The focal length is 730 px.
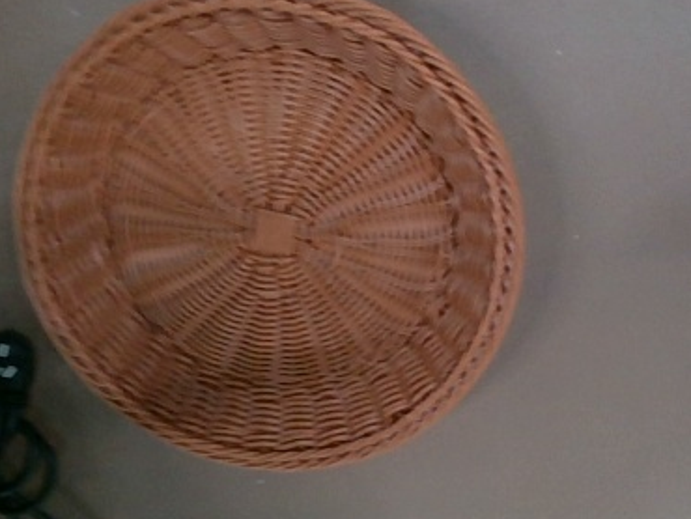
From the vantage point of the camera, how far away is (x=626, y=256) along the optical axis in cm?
45.3

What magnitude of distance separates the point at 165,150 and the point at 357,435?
20.9cm

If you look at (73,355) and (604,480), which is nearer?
(73,355)

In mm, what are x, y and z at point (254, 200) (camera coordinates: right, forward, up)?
(-55, 451, 36)

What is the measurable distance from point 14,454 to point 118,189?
0.709 ft

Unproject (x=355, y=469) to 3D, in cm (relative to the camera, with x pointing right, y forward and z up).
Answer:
(0.8, 50.9, -14.9)

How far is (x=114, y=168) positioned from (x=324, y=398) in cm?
19.0

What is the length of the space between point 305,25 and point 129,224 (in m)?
0.164

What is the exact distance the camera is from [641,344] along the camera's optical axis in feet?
1.534

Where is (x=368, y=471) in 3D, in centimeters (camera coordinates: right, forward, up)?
(1.7, 50.9, -15.1)

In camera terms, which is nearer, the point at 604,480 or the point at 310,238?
the point at 310,238

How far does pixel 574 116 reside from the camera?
43.3 centimetres

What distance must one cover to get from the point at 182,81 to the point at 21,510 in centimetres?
31.9

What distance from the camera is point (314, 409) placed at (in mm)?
457

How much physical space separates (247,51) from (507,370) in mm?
260

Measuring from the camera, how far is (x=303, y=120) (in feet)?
1.431

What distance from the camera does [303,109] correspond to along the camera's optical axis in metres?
0.434

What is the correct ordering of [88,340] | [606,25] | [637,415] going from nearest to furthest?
[606,25], [88,340], [637,415]

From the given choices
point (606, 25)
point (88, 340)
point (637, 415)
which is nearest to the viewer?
point (606, 25)

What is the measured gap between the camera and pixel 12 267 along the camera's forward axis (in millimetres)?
487

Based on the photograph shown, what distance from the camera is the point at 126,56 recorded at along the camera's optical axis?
0.403 m

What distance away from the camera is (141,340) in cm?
46.2
